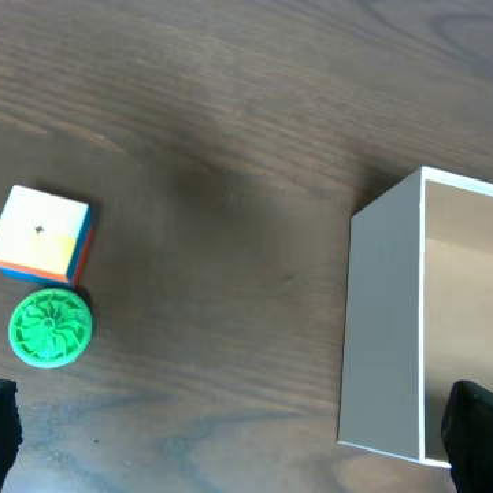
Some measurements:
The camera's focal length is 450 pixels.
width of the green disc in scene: 51 mm
